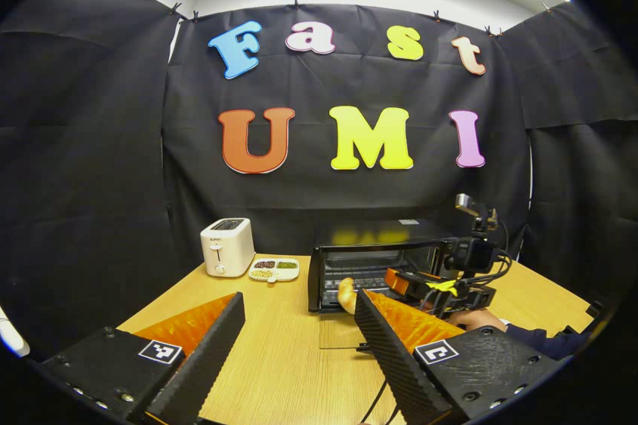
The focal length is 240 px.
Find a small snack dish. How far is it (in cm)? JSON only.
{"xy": [272, 270], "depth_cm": 65.6}
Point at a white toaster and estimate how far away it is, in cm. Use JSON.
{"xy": [225, 238], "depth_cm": 59.9}
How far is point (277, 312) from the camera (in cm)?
45.9
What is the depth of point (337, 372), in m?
0.273
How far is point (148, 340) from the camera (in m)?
0.064
